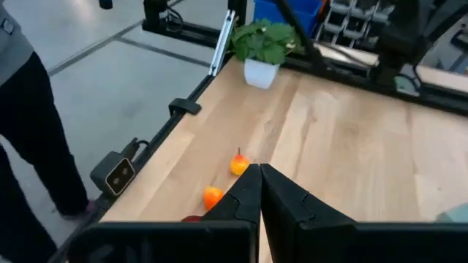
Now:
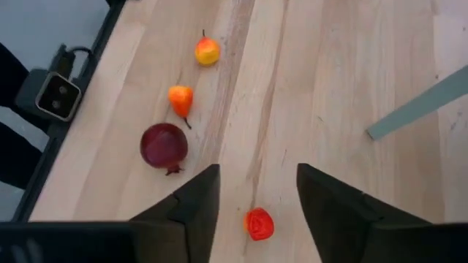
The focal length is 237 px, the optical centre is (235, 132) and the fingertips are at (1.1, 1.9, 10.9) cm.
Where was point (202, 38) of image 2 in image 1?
[237, 154]
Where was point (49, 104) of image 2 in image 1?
[112, 179]
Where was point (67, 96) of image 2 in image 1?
[125, 177]
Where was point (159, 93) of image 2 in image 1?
[194, 189]
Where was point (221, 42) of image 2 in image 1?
[251, 159]
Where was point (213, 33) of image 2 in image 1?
[246, 152]
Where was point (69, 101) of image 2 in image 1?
[124, 180]
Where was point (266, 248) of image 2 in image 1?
out of view
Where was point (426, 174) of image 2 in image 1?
out of view
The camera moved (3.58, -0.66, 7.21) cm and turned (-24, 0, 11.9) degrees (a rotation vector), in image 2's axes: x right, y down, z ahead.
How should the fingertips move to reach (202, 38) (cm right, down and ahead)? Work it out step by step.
Same point in image 1: (237, 154)
Lens distortion: small
Without the rotation = (237, 154) rotated by (24, 0, -11.9) degrees = (231, 52)
Shift in x = 231 − 202 = 29 px
Pixels from centre = 231 − 235 = -4 px
Depth = (focal length × move right − pixels from centre × move ahead) ÷ shift = (237 × 3.58 − (-4) × 7.21) ÷ 29 = (848.46 − (-28.84)) ÷ 29 = 877.3 ÷ 29 = 30.3 cm
Right of the camera ≈ -4.1 cm
Down from the camera ≈ -12.1 cm
Offset = (right, down, depth) − fingertips = (-4.1, -12.1, 30.3) − (1.1, 1.9, 10.9) = (-5.2, -14.0, 19.4) cm
Between the fingers? no
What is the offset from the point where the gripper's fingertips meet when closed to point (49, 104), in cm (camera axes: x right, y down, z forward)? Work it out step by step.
Same point in image 1: (112, 179)
Lens distortion: small
Without the rotation = (112, 179) rotated by (24, 0, -11.9) degrees = (116, 103)
Shift in x = 116 − 49 = 67 px
Pixels from centre = 116 − 235 = -119 px
Depth = (focal length × move right − pixels from centre × move ahead) ÷ shift = (237 × 3.58 − (-119) × 7.21) ÷ 67 = (848.46 − (-857.99)) ÷ 67 = 1706.45 ÷ 67 = 25.5 cm
Right of the camera ≈ -20.3 cm
Down from the camera ≈ -3.2 cm
Offset = (right, down, depth) − fingertips = (-20.3, -3.2, 25.5) − (1.1, 1.9, 10.9) = (-21.4, -5.1, 14.6) cm
Between the fingers? no
